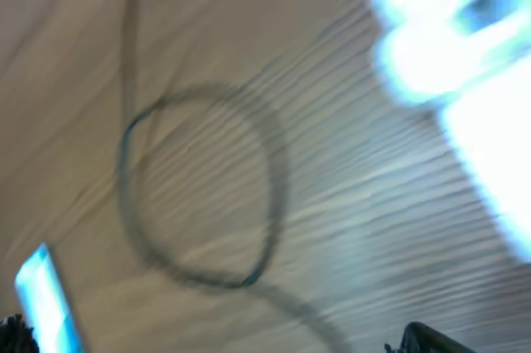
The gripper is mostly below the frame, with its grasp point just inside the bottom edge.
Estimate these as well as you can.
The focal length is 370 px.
The end-effector-frame vertical offset from the gripper line to the socket near (505, 149) comes out to 1.4 centimetres up.
For alignment with the socket near (505, 149), the direction of travel is right.
To be level with the socket near (505, 149), the gripper must still advance 12.7 centimetres.
